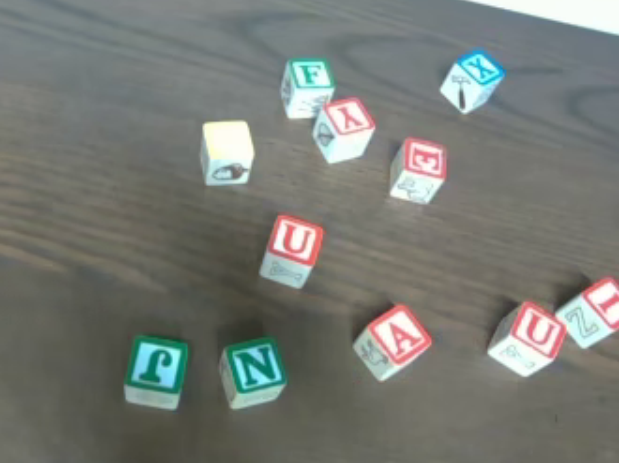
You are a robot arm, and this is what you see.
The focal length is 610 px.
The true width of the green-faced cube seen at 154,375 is 0.030 metres.
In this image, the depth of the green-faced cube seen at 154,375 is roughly 0.326 metres.
